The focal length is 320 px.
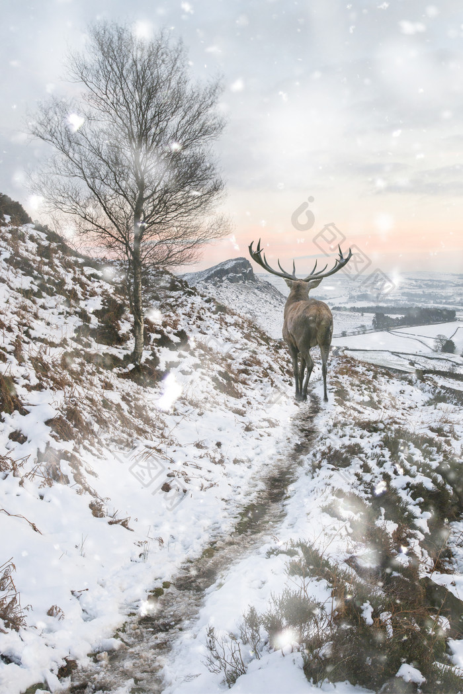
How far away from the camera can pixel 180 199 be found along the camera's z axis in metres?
8.79

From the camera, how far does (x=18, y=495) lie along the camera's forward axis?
371 cm

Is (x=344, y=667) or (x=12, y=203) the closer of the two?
(x=344, y=667)

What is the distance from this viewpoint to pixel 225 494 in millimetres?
5746

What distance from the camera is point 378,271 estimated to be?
803 inches

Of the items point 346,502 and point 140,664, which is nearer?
point 140,664

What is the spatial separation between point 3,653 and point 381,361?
49.8 m

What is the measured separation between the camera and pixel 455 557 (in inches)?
163

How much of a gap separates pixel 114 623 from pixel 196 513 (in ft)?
6.90

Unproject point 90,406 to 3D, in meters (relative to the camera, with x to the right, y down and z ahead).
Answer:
(-2.69, 1.14, 6.07)

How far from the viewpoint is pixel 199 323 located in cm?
1547

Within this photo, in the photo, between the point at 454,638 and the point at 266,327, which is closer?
the point at 454,638

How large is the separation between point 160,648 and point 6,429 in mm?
3311

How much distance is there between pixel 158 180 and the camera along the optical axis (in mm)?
8484

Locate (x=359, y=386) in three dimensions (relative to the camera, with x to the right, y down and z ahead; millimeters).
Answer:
(6705, 2045, 16656)

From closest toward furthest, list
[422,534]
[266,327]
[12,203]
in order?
[422,534] → [12,203] → [266,327]

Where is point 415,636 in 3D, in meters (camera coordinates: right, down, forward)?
(1.54, 2.43, 2.67)

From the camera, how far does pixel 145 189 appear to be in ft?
28.2

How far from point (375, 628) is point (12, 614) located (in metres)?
3.01

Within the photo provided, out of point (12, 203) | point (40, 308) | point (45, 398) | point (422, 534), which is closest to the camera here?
point (422, 534)

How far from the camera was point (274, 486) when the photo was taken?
20.1 ft

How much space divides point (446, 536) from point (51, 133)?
11317 millimetres

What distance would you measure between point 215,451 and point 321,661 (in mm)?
4896
